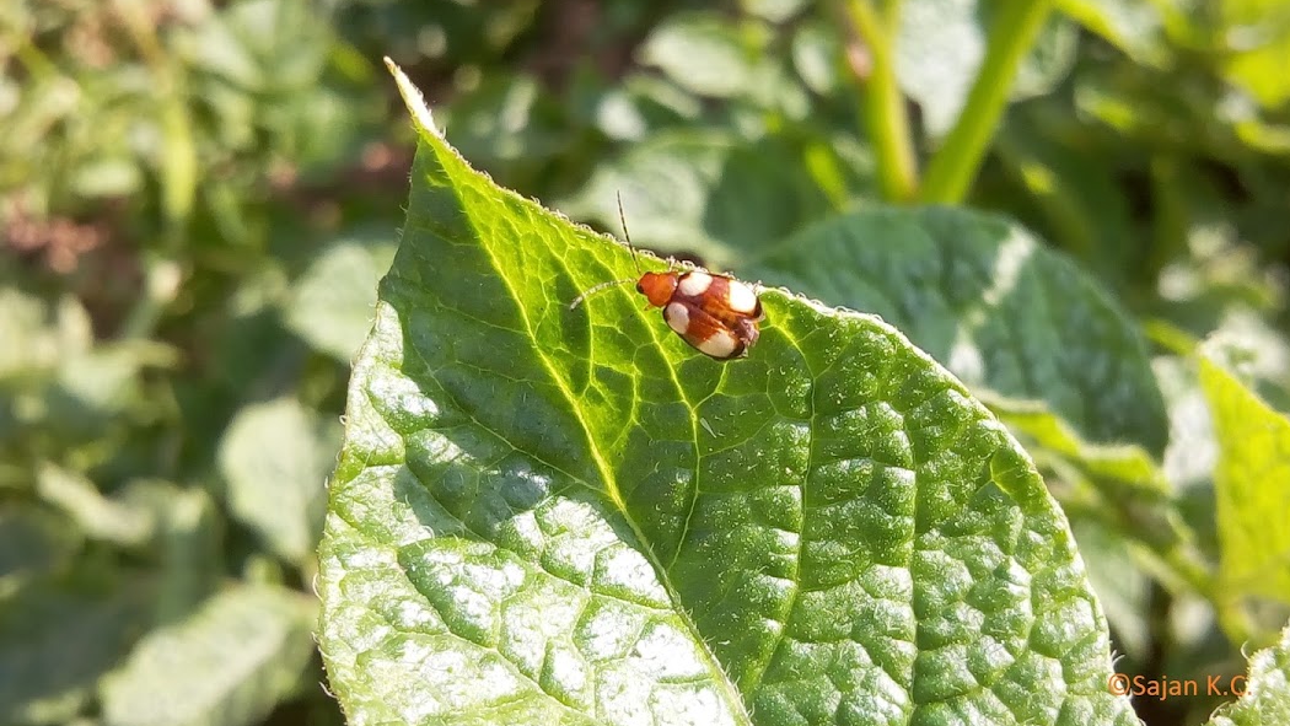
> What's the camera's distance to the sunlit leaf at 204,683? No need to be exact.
18 cm from the camera.
